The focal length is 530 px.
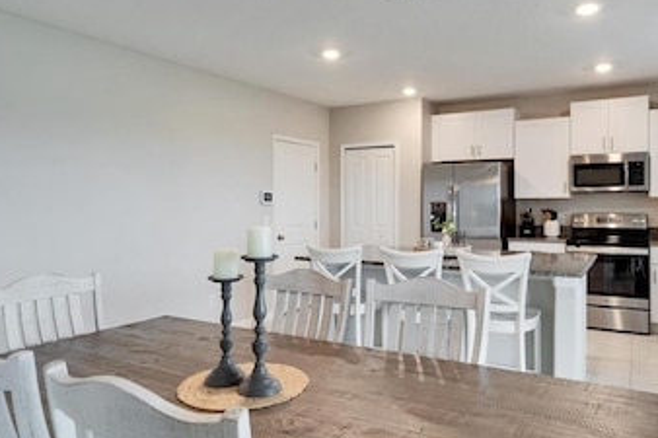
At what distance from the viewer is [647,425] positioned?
1.22 m

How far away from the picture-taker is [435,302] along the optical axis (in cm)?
189

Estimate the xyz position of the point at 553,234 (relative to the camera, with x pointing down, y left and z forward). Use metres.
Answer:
(0.16, -2.38, 5.36)

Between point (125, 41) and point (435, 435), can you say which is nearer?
point (435, 435)

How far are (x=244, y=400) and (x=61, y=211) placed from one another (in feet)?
9.26

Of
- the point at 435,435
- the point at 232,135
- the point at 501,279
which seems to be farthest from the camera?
the point at 232,135

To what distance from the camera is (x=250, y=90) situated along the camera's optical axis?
5.27m

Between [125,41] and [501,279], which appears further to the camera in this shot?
[125,41]

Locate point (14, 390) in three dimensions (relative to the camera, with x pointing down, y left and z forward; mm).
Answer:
(331, 607, 1084)

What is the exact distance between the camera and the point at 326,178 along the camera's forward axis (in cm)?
642

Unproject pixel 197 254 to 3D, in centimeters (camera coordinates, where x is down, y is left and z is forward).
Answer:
(30, 113, 472)

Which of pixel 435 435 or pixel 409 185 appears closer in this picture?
pixel 435 435

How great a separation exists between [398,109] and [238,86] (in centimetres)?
187

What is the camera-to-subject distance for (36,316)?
215 centimetres

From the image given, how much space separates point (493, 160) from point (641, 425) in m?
4.61

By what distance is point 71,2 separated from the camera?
3195 millimetres

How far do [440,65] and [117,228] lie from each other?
2.93 meters

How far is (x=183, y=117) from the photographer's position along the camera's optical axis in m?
4.60

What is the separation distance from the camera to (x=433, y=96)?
575cm

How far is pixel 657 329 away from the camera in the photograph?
4707mm

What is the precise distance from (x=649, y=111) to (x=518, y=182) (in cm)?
139

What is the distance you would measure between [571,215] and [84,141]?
470 centimetres

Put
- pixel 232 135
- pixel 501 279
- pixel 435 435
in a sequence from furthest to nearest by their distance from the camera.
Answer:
pixel 232 135 → pixel 501 279 → pixel 435 435
